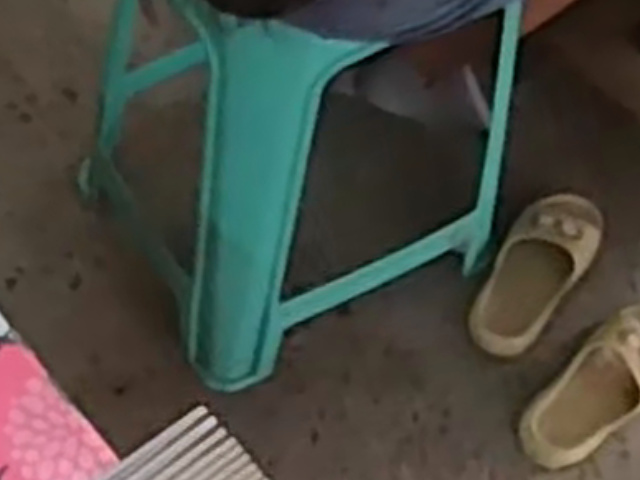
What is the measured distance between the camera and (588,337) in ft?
5.337

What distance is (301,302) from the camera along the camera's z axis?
1609 millimetres

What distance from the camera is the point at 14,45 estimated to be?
1792 mm

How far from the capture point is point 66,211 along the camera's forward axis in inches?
66.69

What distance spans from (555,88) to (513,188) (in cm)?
17.3

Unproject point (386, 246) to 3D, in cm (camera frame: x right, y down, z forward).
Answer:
(8.1, 0.8, 162.3)

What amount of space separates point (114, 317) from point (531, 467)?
54.0 cm

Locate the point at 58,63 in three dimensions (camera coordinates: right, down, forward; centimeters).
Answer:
(-36.6, -24.8, 177.8)

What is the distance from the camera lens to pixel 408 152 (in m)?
1.558

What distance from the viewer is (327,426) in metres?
1.564

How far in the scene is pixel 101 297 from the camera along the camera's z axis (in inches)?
65.00

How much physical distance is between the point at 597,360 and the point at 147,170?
1.979 feet

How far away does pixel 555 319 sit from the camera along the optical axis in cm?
166.2

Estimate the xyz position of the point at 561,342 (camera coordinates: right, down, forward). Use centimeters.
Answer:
(29.4, 12.5, 164.2)

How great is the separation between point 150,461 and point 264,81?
97.0cm

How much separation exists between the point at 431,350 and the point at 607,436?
0.227 meters

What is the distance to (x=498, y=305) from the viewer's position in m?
1.661
